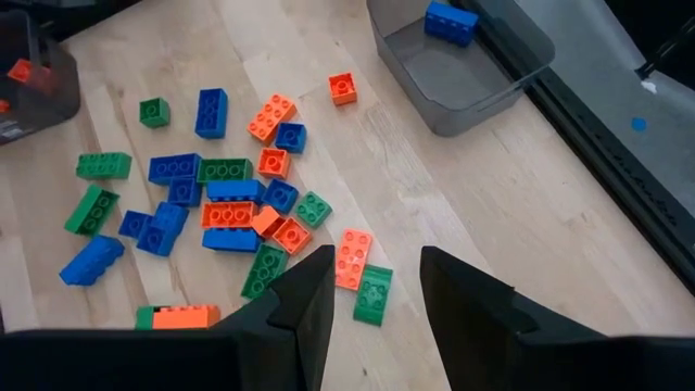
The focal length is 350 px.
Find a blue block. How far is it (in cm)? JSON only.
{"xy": [104, 249], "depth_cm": 42.2}
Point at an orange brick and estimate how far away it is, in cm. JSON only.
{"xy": [353, 250], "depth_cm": 39.5}
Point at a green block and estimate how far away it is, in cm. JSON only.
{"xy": [90, 215], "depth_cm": 44.6}
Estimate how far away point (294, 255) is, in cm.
41.6
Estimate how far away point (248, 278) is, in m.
0.40
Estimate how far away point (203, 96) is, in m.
0.48
